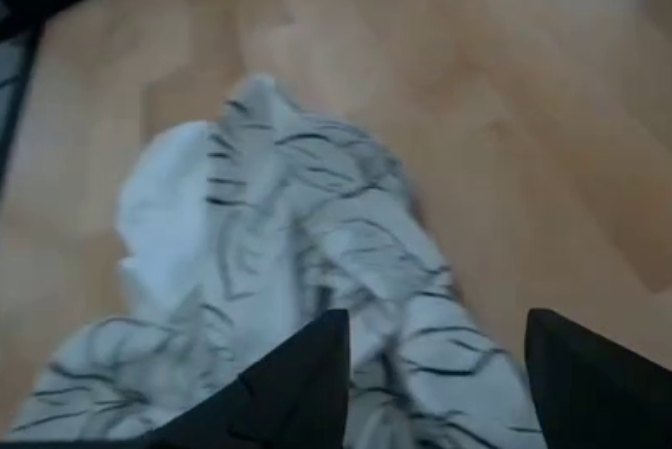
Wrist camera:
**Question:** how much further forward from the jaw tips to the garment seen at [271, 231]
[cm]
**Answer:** 10.2

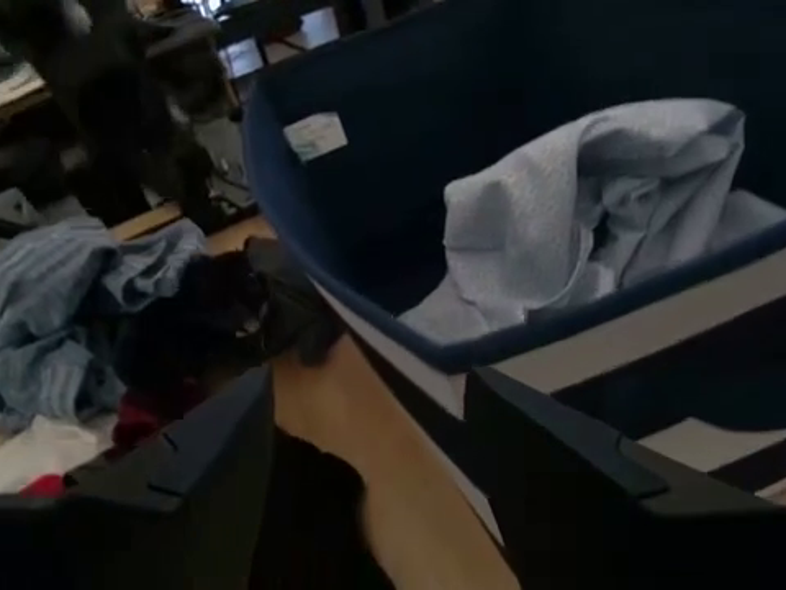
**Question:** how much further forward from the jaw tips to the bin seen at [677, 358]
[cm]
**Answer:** 6.6

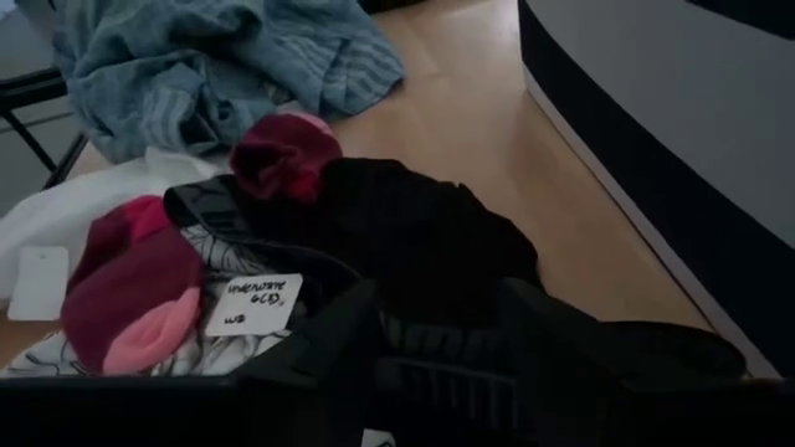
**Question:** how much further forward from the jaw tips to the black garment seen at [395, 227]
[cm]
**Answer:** 11.3

